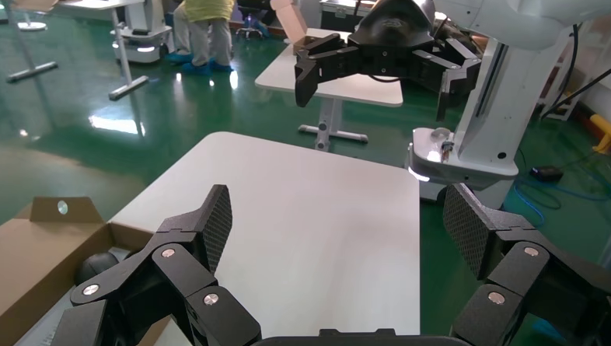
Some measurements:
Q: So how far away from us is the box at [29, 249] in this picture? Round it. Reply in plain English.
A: Relative to the camera, the box at [29, 249] sits at a depth of 0.5 meters.
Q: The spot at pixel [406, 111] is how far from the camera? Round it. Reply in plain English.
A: Looking through the camera, the spot at pixel [406, 111] is about 3.3 meters away.
